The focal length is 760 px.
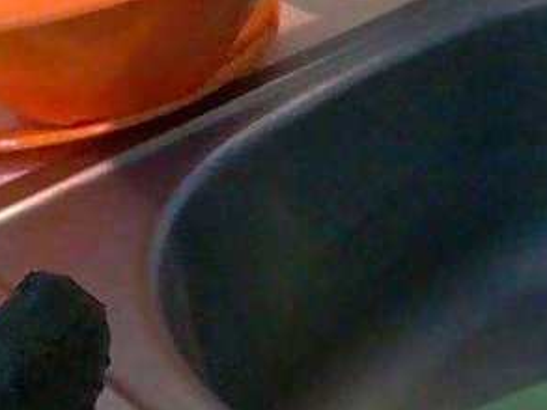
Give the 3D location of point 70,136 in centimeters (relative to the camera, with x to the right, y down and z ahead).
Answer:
(-7.6, -2.5, 28.6)

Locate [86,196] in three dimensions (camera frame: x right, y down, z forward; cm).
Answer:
(-6.4, -0.2, 26.1)

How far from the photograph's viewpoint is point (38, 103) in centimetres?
27.9

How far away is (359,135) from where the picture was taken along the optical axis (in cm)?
34.0

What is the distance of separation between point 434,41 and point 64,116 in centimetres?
17.8

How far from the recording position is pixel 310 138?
12.57 inches

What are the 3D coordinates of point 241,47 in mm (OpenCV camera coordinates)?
(-14, -68, 333)

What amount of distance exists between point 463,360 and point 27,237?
0.834 feet

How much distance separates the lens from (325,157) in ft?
1.075

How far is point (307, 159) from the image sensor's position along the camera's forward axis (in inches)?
12.58

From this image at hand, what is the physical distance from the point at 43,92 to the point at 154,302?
3.79 inches

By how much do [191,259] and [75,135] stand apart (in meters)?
0.068

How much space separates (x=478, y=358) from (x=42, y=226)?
0.258 meters

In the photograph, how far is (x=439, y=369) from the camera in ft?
1.300

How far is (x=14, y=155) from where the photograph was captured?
11.60 inches

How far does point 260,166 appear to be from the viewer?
11.81 inches

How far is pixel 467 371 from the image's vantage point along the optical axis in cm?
39.8
